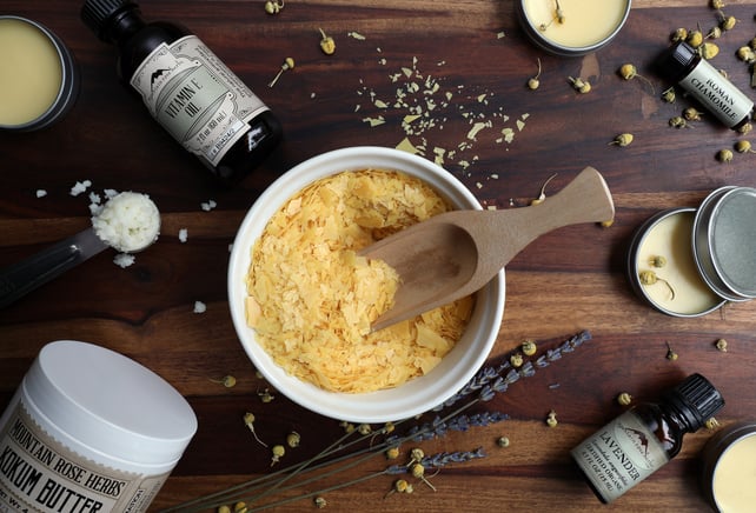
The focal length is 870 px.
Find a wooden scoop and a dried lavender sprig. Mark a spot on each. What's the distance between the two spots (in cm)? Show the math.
Wooden scoop: at (477, 245), depth ≈ 35.4 cm
Dried lavender sprig: at (501, 382), depth ≈ 41.7 cm
Offset across the image ≈ 6.7 cm
Depth offset = 41.7 - 35.4 = 6.3 cm
Distance = √(offset across the image² + depth offset²) = √(6.7² + 6.3²) = 9.2 cm
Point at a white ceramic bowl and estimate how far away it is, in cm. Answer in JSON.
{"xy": [410, 390], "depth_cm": 37.9}
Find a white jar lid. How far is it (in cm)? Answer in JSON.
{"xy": [110, 404], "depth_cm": 35.0}
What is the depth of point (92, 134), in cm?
41.2
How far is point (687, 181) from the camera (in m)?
0.426
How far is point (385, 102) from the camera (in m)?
0.417
